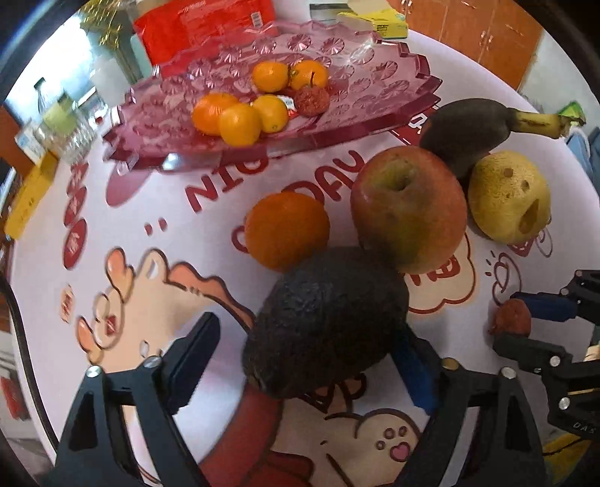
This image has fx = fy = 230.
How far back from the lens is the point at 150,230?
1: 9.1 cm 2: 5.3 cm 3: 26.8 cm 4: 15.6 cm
4
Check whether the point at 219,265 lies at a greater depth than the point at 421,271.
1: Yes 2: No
1
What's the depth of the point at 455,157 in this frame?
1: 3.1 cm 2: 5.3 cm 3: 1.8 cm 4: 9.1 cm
4
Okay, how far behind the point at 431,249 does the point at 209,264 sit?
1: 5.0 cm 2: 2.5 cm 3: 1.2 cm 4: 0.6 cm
1
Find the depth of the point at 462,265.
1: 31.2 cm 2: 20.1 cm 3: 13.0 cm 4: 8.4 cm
3
